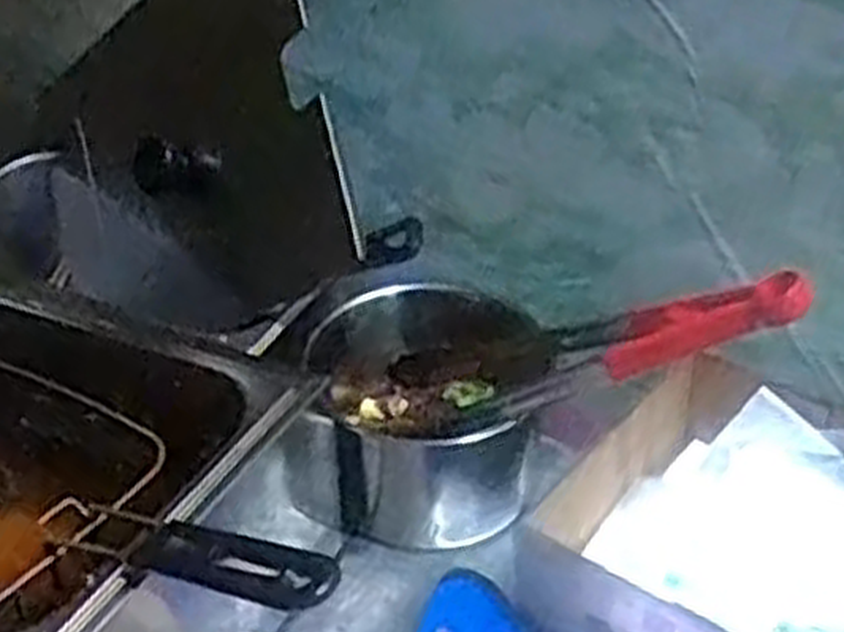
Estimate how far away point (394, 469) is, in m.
0.802
